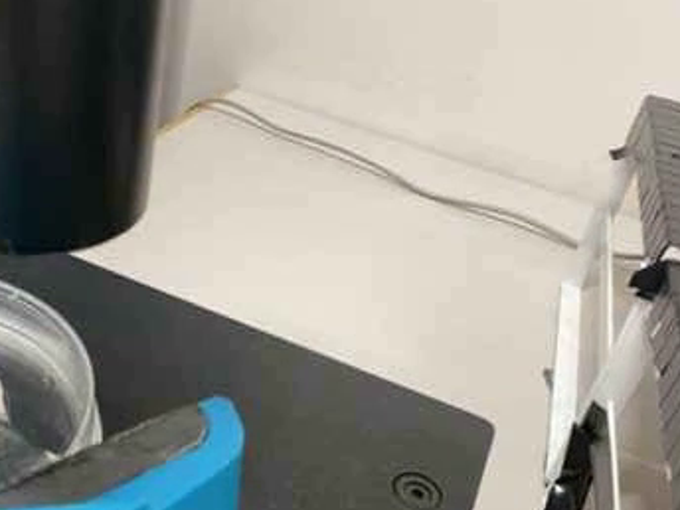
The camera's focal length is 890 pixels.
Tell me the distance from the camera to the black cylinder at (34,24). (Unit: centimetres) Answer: 12.3
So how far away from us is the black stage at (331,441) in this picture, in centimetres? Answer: 23.4
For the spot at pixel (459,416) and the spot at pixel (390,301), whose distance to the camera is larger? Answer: spot at pixel (390,301)
